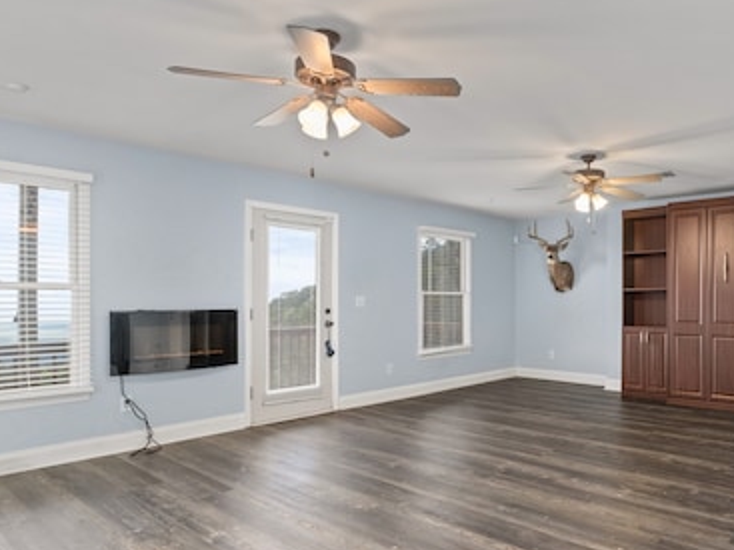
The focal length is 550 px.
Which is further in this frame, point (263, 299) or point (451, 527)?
point (263, 299)

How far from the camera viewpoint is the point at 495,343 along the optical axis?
8.24 metres

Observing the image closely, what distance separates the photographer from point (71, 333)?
4820 millimetres

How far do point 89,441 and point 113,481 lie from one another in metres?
0.78

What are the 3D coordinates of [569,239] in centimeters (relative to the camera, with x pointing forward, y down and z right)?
(748, -51, 290)

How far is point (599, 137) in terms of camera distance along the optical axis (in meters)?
4.08

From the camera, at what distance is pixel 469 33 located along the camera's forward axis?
2652mm

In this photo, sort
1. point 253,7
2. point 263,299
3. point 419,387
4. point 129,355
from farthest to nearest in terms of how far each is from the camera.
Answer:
point 419,387 > point 263,299 > point 129,355 > point 253,7

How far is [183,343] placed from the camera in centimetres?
527

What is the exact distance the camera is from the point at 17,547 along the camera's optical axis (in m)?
3.13

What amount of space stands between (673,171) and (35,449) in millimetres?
5907

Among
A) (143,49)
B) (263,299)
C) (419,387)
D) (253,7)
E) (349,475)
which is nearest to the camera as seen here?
(253,7)

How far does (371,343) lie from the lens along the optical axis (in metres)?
6.70

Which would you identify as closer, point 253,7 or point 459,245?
point 253,7

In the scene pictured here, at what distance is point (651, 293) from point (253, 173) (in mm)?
4994

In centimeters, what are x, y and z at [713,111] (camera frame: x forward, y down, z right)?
(338, -111, 233)

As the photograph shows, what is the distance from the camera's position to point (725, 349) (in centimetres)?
542

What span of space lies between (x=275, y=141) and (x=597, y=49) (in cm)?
281

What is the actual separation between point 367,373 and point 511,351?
2.92 metres

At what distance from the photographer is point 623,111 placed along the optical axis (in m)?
3.50

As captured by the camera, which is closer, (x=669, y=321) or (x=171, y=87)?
(x=171, y=87)

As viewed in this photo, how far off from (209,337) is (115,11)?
3.16 metres

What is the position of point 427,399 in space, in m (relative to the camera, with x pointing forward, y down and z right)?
(6.85, 1.57, 0.79)
